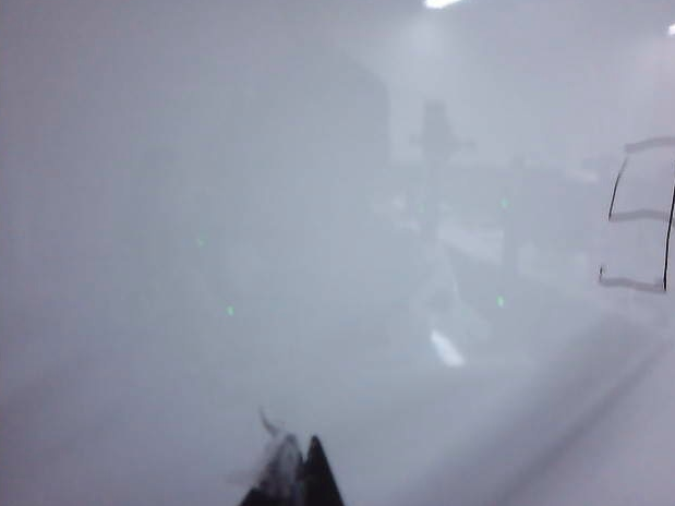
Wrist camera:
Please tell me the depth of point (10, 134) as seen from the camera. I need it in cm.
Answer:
27.6 centimeters or so.
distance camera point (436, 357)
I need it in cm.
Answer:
Roughly 43.9 centimeters from the viewpoint.
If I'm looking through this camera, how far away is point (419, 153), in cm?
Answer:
39.1 centimeters from the camera.
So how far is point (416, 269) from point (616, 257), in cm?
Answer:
Roughly 21.8 centimeters in a straight line.
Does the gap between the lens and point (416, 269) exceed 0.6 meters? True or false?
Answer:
False.
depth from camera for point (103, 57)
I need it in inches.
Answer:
11.3 inches or so.
